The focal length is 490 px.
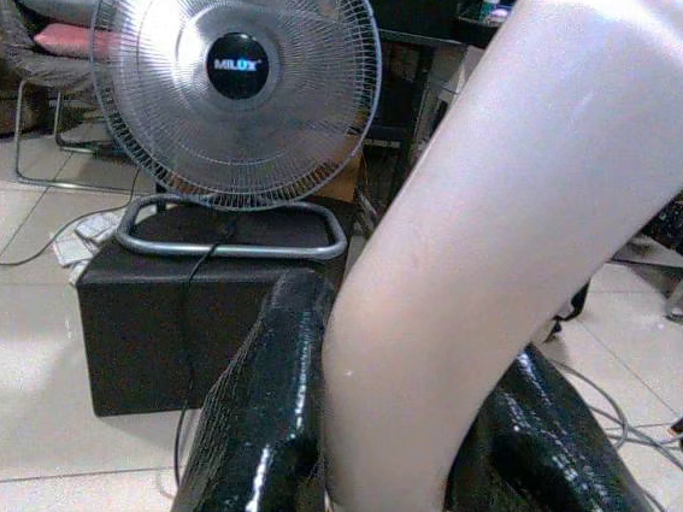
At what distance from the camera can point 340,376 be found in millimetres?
63

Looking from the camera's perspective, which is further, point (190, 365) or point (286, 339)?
point (190, 365)

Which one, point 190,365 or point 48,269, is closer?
point 190,365

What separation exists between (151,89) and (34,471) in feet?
1.951

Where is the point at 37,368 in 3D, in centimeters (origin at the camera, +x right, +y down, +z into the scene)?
(-54.8, 20.2, 86.5)

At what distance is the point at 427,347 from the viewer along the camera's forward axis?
2.29 inches

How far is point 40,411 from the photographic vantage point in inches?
31.45

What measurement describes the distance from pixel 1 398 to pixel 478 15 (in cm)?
116.1

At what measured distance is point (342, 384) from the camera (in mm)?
63

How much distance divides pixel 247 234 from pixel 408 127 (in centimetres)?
45.2

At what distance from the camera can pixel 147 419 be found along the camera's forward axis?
822 mm

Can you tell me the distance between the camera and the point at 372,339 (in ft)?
0.198

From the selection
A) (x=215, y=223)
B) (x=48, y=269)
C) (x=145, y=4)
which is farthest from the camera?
(x=48, y=269)

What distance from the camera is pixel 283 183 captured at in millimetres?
786

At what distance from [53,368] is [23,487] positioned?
0.740ft

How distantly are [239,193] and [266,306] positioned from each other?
73.1cm

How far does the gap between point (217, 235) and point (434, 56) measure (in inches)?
22.56

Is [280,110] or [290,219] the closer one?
[280,110]

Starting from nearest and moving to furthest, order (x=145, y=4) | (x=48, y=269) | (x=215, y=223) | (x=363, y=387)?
1. (x=363, y=387)
2. (x=145, y=4)
3. (x=215, y=223)
4. (x=48, y=269)

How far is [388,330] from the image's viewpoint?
59mm

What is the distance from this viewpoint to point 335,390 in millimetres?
64

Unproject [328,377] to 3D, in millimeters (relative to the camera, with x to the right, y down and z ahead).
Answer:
(-2, 16, 65)

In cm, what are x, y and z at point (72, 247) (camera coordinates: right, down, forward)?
(-64.1, -2.0, 114.1)
